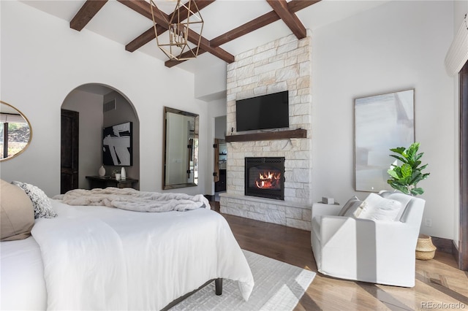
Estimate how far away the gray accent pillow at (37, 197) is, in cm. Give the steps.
Endpoints: (12, 181), (56, 216)
Physical size ≈ 37.9 cm
Size in the image = √((56 − 12)² + (216 − 181)²) = 56 px
Focal length ≈ 220 px
Depth = focal length × physical size / size in the image = 220 × 37.9 / 56 = 148.9 cm
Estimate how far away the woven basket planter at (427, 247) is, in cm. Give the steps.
Endpoints: (425, 234), (425, 260)
Physical size ≈ 28.3 cm
Size in the image = 260 − 234 = 26 px
Depth = focal length × physical size / size in the image = 220 × 28.3 / 26 = 239.5 cm
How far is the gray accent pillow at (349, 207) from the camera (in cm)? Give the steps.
Endpoints: (356, 195), (341, 216)
Physical size ≈ 28.1 cm
Size in the image = √((356 − 341)² + (216 − 195)²) = 26 px
Depth = focal length × physical size / size in the image = 220 × 28.1 / 26 = 237.8 cm
